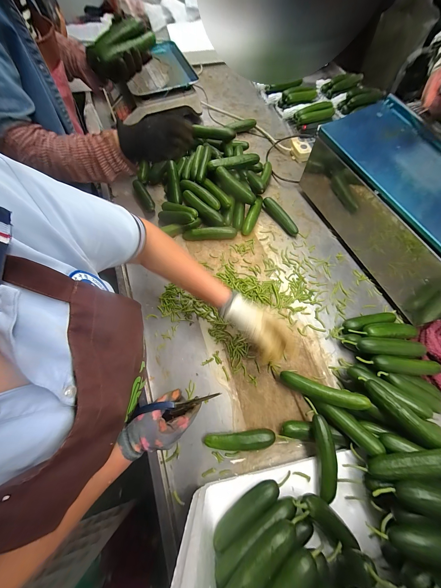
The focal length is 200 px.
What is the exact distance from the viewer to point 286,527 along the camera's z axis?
10.94 inches

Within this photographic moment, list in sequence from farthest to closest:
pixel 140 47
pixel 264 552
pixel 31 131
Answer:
pixel 140 47 → pixel 31 131 → pixel 264 552

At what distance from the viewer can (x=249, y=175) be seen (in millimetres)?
589

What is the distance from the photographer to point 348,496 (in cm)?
33.4

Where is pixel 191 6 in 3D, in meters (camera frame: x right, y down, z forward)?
(-0.146, -1.442, 1.012)

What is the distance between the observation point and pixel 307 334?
46.3 centimetres

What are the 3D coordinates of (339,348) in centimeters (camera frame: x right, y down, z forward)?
(27.1, 12.3, 45.8)

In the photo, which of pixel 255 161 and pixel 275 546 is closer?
pixel 275 546

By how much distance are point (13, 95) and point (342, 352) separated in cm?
82.1

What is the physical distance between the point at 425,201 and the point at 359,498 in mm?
574

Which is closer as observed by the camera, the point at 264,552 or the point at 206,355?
the point at 264,552

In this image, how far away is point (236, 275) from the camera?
20.63 inches

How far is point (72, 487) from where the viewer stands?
0.695 feet

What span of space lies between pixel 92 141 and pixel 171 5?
131.4 centimetres

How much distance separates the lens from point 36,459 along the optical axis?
171 millimetres

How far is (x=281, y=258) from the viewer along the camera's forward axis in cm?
53.9

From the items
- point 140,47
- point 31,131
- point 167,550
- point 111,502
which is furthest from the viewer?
point 111,502

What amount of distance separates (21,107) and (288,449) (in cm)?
81.8

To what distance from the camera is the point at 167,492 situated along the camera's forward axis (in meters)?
0.357

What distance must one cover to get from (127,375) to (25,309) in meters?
0.123

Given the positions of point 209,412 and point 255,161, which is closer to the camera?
point 209,412

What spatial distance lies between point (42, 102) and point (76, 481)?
27.00 inches

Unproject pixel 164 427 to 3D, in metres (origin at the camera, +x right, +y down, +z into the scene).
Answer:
(-0.089, 0.211, 0.318)
